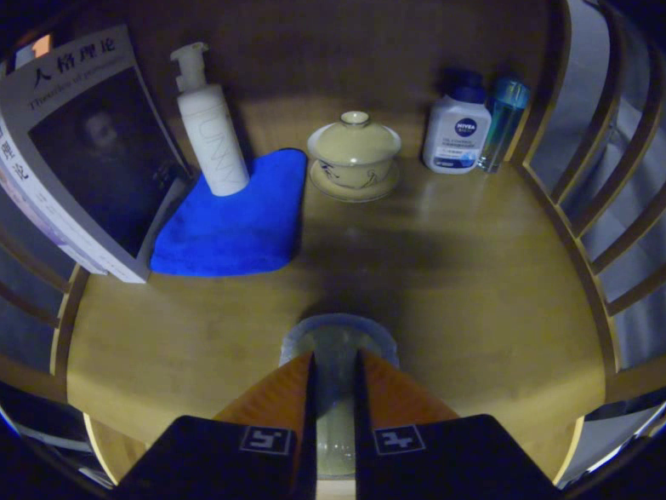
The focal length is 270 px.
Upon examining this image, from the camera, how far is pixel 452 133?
0.725 feet

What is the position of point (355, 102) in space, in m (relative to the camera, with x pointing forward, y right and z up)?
(0.230, 0.021, 0.164)

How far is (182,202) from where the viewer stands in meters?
0.250

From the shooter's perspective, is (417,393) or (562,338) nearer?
(417,393)

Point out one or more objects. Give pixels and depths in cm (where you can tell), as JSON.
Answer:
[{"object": "blue cloth", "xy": [240, 225], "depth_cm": 22.3}, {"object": "wooden countertop", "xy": [469, 276], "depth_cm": 20.0}, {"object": "small clear glass cup", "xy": [338, 329]}, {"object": "white pump bottle", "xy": [210, 135], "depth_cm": 20.9}, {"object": "pale lidded tea bowl", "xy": [354, 152], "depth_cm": 20.6}, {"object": "slim blue-green bottle", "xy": [503, 118], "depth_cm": 21.0}]

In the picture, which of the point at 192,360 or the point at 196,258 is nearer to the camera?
the point at 192,360

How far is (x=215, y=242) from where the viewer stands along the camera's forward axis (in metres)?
0.211

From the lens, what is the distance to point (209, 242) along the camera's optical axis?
21.1 cm

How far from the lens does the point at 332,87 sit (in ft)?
0.701

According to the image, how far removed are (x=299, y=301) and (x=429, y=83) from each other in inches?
10.06

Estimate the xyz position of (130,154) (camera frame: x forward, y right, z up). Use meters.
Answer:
(0.186, -0.189, 0.100)

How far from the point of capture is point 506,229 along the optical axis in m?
0.226

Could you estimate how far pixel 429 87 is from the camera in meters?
0.208

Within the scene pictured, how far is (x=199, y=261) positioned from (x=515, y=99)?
339 millimetres

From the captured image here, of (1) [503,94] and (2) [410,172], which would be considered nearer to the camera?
(1) [503,94]

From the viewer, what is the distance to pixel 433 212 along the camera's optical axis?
24.4 cm

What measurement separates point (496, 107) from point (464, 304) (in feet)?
0.734

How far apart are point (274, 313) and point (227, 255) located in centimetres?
6.6
